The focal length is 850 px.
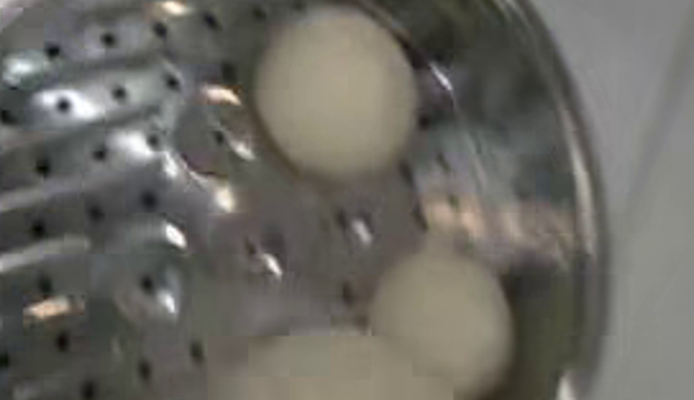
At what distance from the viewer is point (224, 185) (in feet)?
1.261

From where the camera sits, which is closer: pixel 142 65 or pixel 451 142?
pixel 142 65

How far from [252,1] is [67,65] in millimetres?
95

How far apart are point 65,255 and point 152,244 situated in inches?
1.50

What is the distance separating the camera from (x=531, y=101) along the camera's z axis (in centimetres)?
41.2

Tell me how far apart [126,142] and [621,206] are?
48.3cm

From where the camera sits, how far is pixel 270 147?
0.399 m

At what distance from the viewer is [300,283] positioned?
39.5 cm

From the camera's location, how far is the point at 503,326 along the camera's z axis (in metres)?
0.399

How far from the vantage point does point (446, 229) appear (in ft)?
1.425

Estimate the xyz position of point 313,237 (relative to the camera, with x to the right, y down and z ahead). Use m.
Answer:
(-0.017, 0.018, 0.402)

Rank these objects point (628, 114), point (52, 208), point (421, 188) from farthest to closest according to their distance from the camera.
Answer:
1. point (628, 114)
2. point (421, 188)
3. point (52, 208)

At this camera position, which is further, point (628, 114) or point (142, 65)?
point (628, 114)

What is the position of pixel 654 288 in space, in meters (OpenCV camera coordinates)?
(0.234, 0.069, 0.656)

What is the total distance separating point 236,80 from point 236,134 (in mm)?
25

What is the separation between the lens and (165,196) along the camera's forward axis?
370mm

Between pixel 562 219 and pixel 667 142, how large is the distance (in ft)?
1.218

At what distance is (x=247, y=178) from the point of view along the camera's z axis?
391 mm

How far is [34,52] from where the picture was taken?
34.9cm

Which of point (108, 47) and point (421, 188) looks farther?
point (421, 188)

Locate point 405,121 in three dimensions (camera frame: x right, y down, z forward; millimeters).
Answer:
(26, -35, 395)

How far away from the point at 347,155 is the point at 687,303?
35.4cm

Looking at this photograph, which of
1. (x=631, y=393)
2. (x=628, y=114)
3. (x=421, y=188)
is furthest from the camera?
(x=628, y=114)
